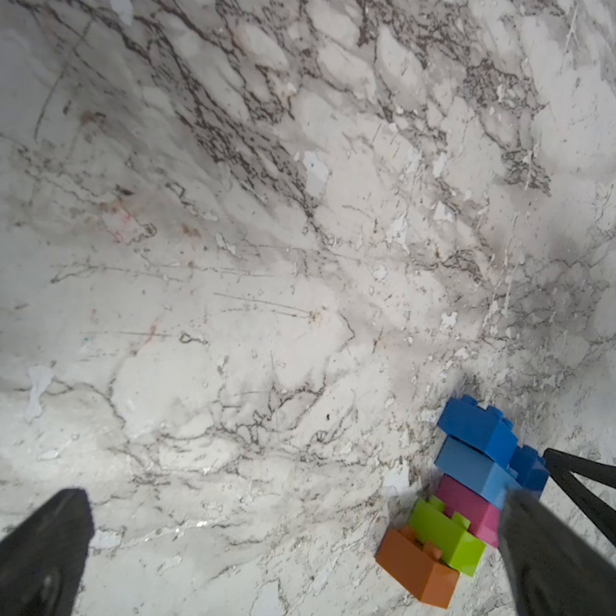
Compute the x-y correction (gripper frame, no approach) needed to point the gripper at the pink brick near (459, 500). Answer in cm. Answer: 10.0 cm right, then 13.5 cm down
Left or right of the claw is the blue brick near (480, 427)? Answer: right
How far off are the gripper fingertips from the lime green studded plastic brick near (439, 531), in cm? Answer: ~18.5 cm
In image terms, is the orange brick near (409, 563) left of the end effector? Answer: no
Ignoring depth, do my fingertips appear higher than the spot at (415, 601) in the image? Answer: yes
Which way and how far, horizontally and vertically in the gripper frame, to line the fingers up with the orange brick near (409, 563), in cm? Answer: 6.6 cm right, then 14.7 cm down
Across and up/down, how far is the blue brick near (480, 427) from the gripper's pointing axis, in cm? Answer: 11.0 cm right, then 9.6 cm down
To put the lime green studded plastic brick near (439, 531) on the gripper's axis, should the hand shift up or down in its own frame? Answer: down
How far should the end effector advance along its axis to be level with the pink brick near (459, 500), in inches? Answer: ~3.9 in
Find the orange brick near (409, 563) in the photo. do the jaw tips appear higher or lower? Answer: higher
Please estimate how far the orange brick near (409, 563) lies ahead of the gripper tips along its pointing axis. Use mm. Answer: ~74 mm
